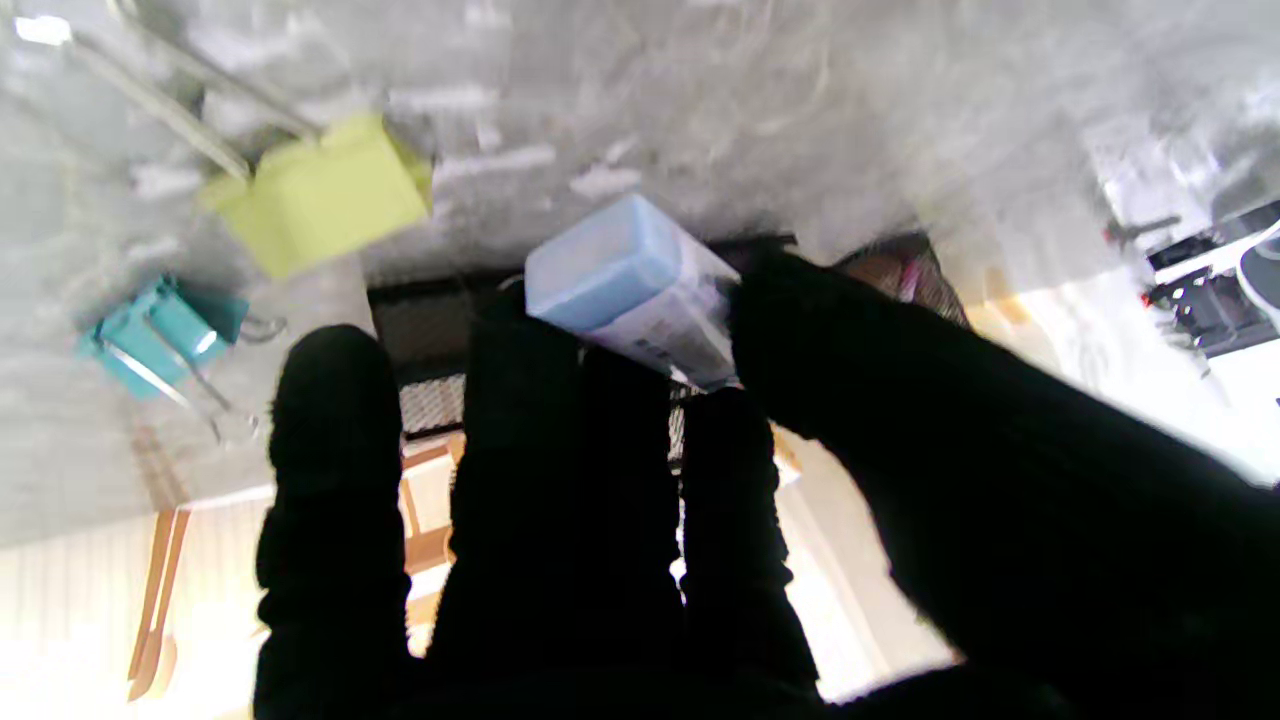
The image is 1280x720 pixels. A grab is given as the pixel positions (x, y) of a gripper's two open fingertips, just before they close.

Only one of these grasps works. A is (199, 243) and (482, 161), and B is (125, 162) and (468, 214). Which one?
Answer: A

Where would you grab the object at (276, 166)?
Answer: [[200, 232], [433, 117]]

